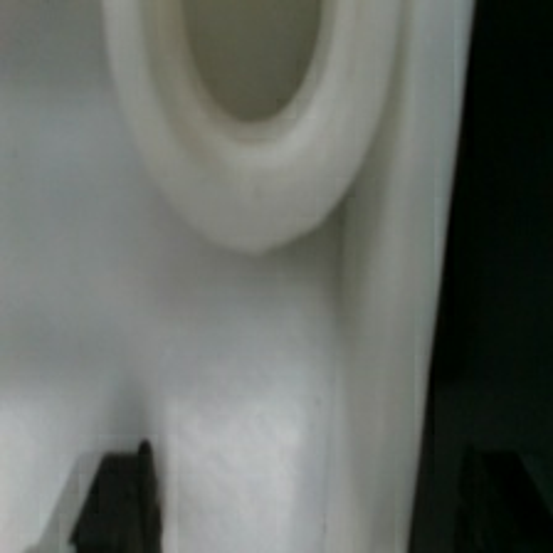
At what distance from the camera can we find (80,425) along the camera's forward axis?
0.088 meters

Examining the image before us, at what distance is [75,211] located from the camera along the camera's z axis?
0.256 feet

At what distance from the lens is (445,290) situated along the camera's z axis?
8.9 cm

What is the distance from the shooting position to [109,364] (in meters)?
0.086

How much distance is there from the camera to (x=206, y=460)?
3.69 inches

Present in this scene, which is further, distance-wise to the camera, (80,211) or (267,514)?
(267,514)

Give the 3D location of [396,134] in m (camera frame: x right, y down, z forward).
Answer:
(0.024, -0.016, 0.080)

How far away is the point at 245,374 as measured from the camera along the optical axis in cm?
9.0

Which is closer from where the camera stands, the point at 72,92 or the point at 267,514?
the point at 72,92

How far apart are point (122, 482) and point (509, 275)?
3.54 inches

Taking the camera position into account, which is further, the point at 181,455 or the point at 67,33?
the point at 181,455

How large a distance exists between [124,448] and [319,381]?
46mm

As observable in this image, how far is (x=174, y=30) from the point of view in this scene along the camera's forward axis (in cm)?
7.2

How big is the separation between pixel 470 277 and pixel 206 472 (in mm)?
68

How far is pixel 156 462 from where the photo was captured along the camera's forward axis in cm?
9.2

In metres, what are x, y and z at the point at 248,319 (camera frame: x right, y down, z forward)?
(-0.007, 0.006, 0.087)

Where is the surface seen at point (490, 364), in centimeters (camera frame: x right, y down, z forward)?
(5.3, 1.3, 9.9)

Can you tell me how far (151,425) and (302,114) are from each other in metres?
0.052

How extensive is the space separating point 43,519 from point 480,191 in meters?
0.109

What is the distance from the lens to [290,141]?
0.076 m
